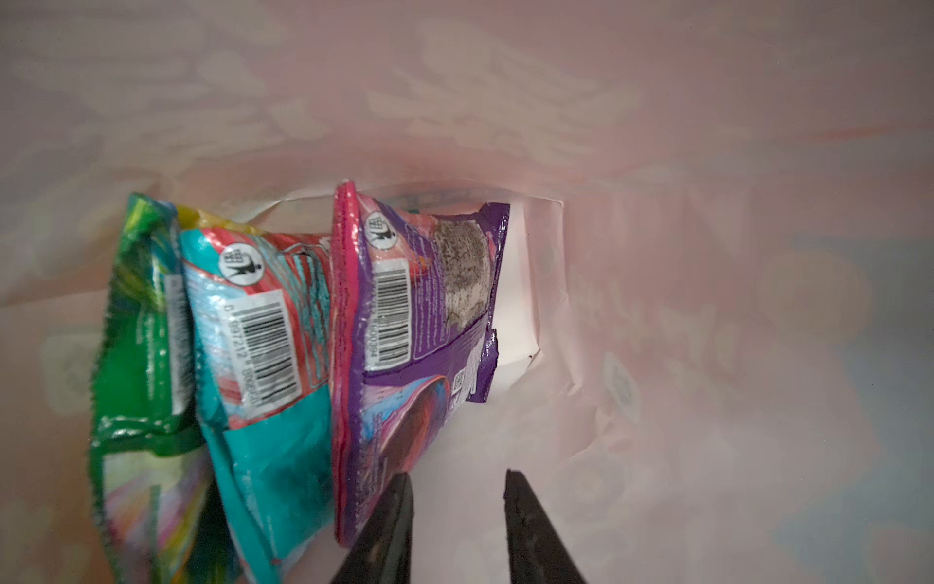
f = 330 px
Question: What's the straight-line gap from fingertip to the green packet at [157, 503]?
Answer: The green packet at [157, 503] sits 9.1 centimeters from the gripper's fingertips.

